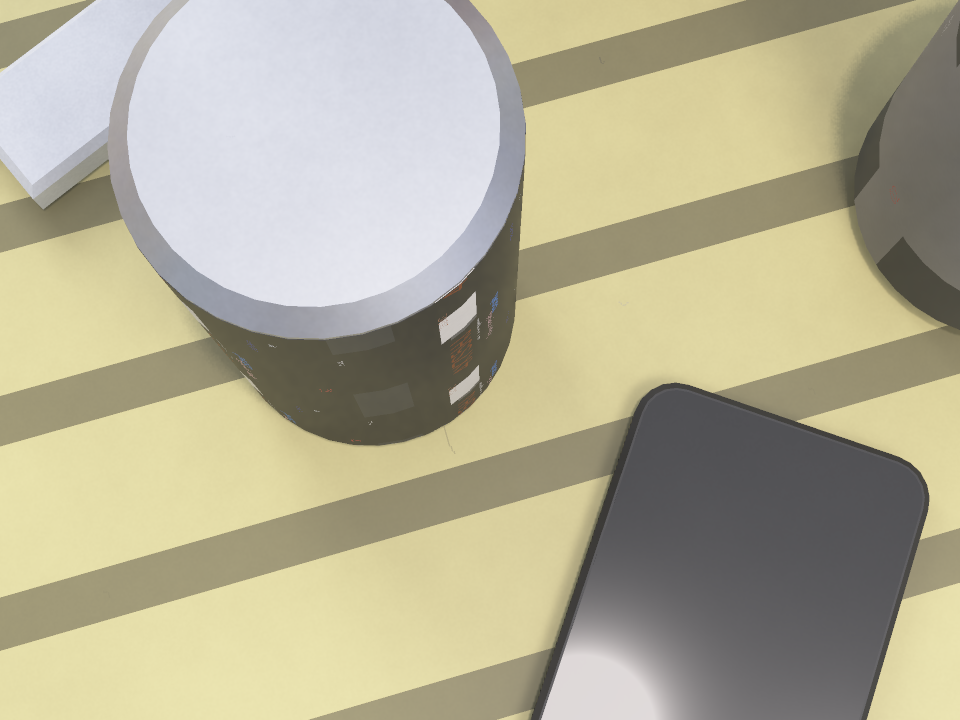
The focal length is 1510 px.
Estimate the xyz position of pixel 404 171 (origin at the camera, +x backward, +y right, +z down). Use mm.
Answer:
(-232, -12, -29)

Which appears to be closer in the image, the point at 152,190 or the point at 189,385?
the point at 152,190

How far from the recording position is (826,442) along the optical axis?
13.30 inches

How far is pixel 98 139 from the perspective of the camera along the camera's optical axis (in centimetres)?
35.0

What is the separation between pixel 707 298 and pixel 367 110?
141 mm

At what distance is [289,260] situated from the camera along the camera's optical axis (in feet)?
0.752

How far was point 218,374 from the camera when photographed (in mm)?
350

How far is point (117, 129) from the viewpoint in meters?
0.236

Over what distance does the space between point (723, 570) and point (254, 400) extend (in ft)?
0.372

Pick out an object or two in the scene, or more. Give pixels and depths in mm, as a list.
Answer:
- can [331, 199]: 231 mm

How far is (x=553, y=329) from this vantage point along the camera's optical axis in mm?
352

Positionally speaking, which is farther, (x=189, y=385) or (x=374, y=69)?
(x=189, y=385)

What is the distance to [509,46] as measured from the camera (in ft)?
1.201

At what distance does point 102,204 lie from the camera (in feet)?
1.177

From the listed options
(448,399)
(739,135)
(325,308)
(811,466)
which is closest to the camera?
(325,308)

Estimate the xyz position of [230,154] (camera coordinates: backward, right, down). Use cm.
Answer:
(-23.3, -3.9, -3.2)

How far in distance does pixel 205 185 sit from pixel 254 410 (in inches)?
4.86

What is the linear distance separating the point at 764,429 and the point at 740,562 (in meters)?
0.030
